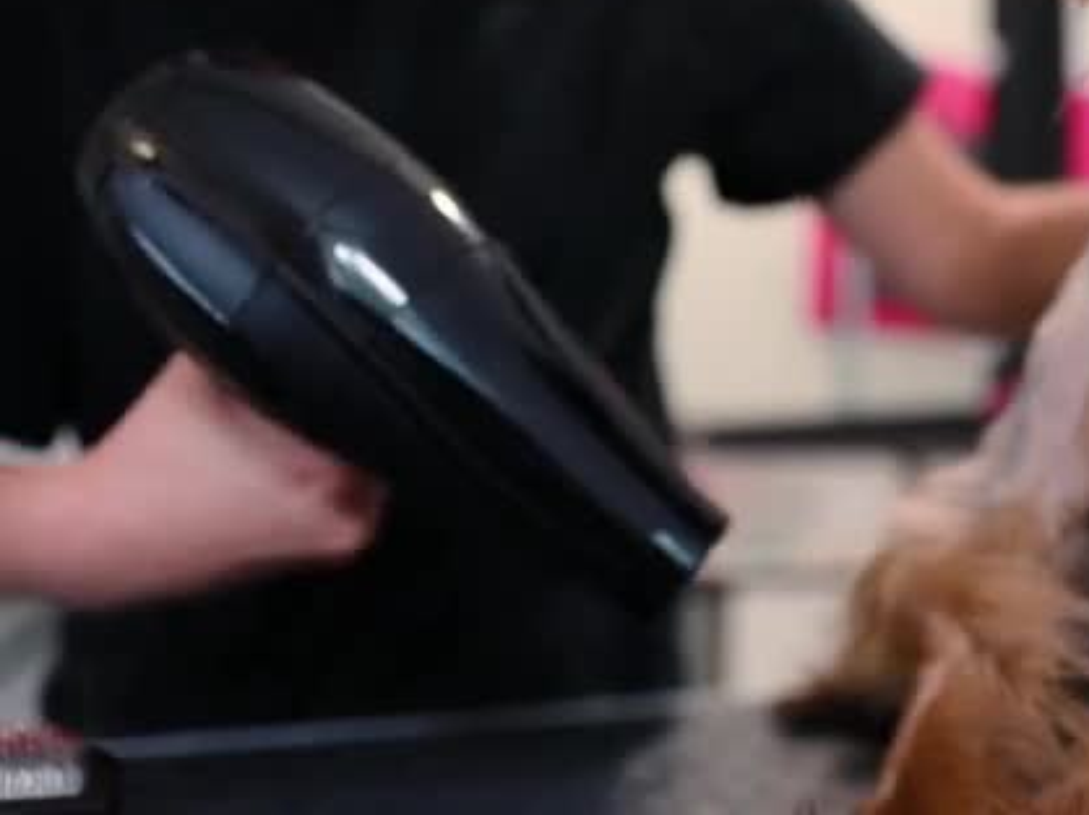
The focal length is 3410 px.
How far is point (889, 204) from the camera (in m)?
1.406
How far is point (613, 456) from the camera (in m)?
1.088
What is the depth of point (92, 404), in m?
1.333
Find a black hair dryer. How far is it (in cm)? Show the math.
Location: (381, 316)
Edge pixels: (115, 102), (694, 571)
Size in the image = sqrt((694 - 115)^2 + (571 - 102)^2) = 745 px
Physical size: about 23.0 cm
Depth = focal length * physical size / size in the image = 3410 * 23.0 / 745 = 105.3 cm
